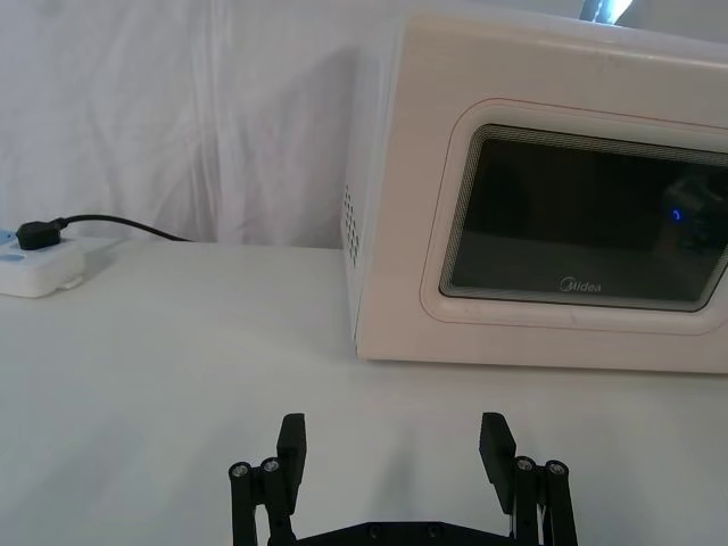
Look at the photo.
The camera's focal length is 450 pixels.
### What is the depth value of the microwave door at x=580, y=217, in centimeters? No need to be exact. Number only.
32

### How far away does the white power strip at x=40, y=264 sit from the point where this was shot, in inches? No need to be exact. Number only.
15

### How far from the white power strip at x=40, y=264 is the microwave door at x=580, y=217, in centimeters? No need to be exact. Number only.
45

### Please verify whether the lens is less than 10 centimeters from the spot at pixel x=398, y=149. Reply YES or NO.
NO

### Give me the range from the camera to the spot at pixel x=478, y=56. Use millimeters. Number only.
253

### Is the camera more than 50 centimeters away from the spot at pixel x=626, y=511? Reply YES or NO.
NO

